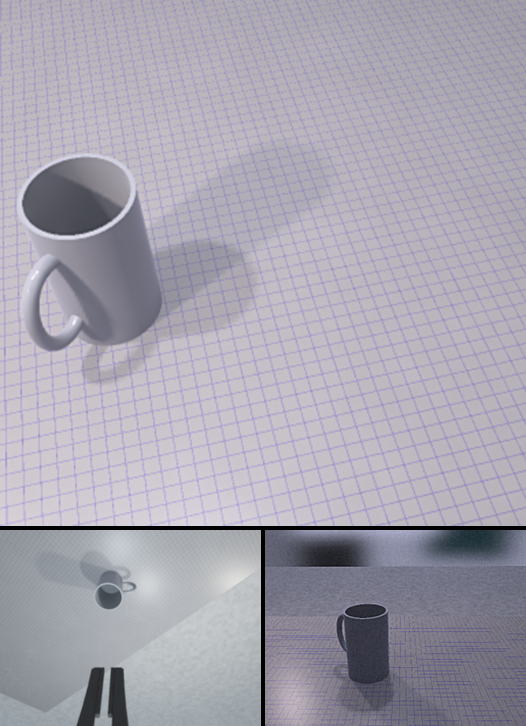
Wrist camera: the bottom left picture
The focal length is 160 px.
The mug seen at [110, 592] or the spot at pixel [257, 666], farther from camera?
The spot at pixel [257, 666] is deeper.

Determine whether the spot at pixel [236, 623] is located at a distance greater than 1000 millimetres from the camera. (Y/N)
Y.

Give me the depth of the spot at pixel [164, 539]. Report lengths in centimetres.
The spot at pixel [164, 539] sits about 40.8 centimetres away.

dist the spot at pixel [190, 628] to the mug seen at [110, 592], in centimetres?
119.0 centimetres or so.

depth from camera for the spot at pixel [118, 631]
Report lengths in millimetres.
Maybe 561 millimetres.

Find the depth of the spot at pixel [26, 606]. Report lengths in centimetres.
The camera is 49.0 centimetres from the spot at pixel [26, 606].

